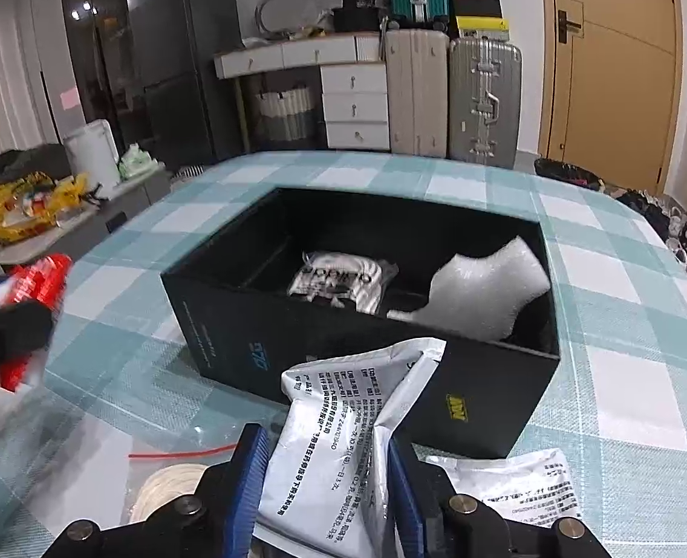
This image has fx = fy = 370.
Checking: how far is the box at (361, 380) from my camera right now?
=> The distance from the camera to the box at (361, 380) is 0.121 m.
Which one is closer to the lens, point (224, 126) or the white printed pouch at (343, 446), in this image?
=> Between the white printed pouch at (343, 446) and point (224, 126), the nearer to the camera turns out to be the white printed pouch at (343, 446).
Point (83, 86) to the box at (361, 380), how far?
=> A straight line from point (83, 86) to the box at (361, 380) would be 3.377 m long.
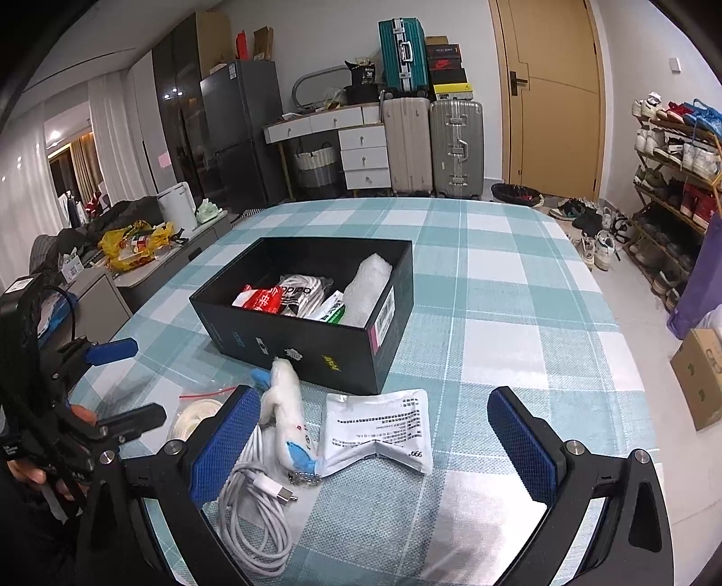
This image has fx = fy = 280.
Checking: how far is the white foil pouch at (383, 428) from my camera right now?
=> The distance from the camera to the white foil pouch at (383, 428) is 0.179 m.
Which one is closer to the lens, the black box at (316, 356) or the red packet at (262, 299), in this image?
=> Between the red packet at (262, 299) and the black box at (316, 356), the nearer to the camera turns out to be the black box.
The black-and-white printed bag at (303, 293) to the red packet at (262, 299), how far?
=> A straight line from the black-and-white printed bag at (303, 293) to the red packet at (262, 299) would be 0.048 m long.
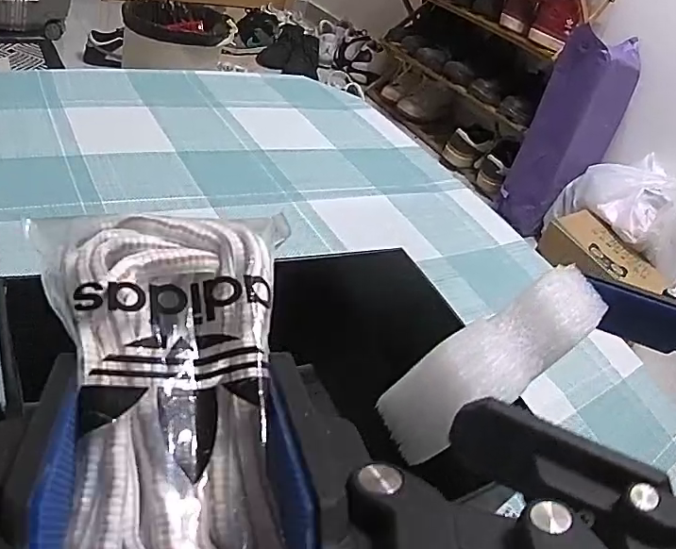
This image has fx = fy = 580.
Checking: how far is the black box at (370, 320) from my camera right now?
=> The distance from the camera to the black box at (370, 320) is 0.272 m.
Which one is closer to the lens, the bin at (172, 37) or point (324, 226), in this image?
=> Between point (324, 226) and the bin at (172, 37), the nearer to the camera turns out to be point (324, 226).
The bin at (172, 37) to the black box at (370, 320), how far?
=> A straight line from the bin at (172, 37) to the black box at (370, 320) would be 1.033 m long.
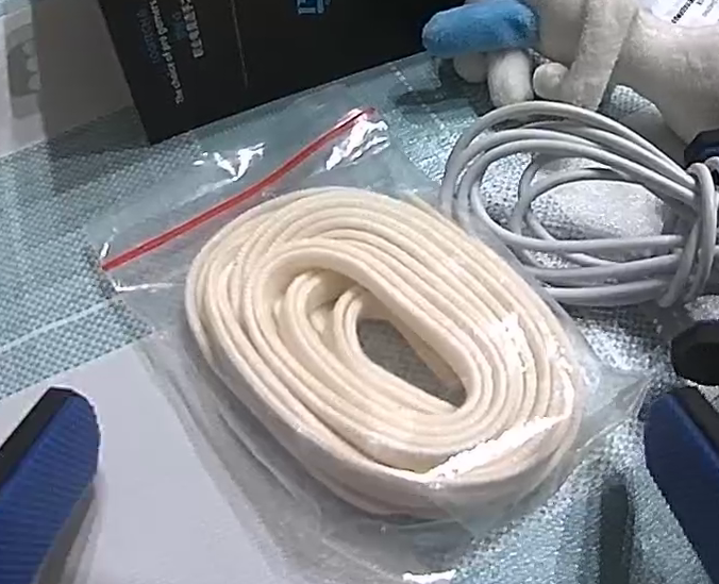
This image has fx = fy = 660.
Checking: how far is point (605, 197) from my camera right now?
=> The distance from the camera to point (605, 197) is 0.158 m.
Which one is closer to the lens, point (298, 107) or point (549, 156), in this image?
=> Between point (549, 156) and point (298, 107), the nearer to the camera turns out to be point (549, 156).
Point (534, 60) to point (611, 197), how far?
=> A straight line from point (534, 60) to point (611, 197) would be 0.042 m long.
